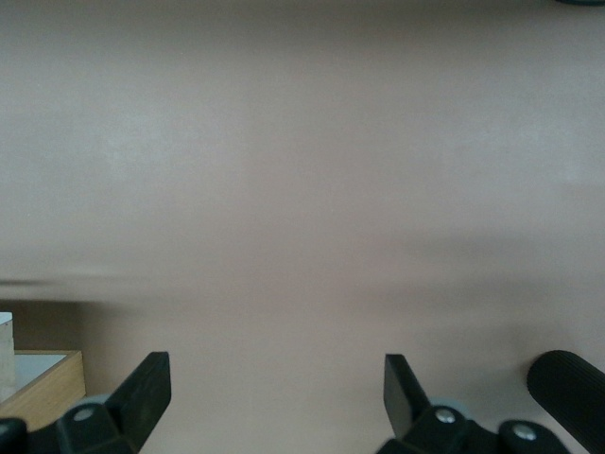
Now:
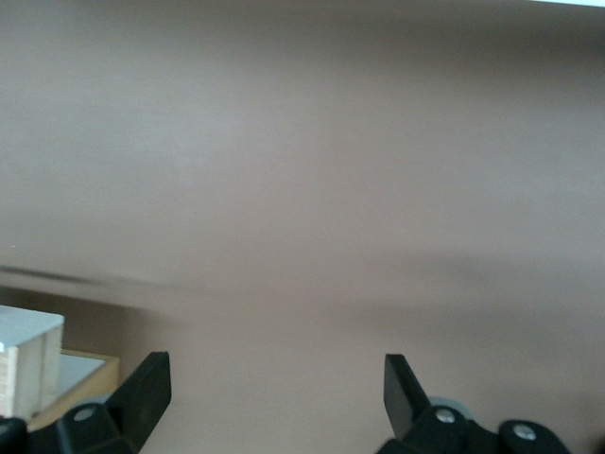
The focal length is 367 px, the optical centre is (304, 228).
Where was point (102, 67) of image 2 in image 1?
[23, 76]
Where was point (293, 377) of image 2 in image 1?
[246, 347]
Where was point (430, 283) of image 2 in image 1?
[359, 243]
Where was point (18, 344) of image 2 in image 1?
out of view
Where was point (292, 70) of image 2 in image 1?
[204, 60]
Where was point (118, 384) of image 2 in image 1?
[84, 376]
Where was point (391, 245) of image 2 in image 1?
[318, 212]
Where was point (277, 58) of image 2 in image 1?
[189, 50]
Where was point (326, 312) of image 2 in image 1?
[268, 282]
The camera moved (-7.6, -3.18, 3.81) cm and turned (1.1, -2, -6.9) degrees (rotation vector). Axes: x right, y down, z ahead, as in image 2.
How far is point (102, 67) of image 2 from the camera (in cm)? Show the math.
Same point in image 1: (23, 76)
Lens distortion: small
With the camera's turn undone = (23, 76) rotated by (-1.1, 2, 6.9) degrees = (64, 57)
Shift in x = 64 - 102 = -38 px
Pixels from centre = 64 - 304 = -240 px
Depth = (focal length × move right - pixels from centre × move ahead) / shift = (367 × (-7.6) - (-240) × 3.81) / (-38) = (-2789.2 - (-914.4)) / (-38) = -1874.8 / (-38) = 49.3 cm
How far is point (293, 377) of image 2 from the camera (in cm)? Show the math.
Same point in image 1: (246, 347)
Lens distortion: small
With the camera's turn undone = (246, 347) rotated by (-1.1, 2, 6.9) degrees = (244, 347)
Shift in x = 244 - 293 = -49 px
Pixels from centre = 244 - 304 = -60 px
Depth = (focal length × move right - pixels from centre × move ahead) / shift = (367 × (-7.6) - (-60) × 3.81) / (-49) = (-2789.2 - (-228.6)) / (-49) = -2560.6 / (-49) = 52.3 cm
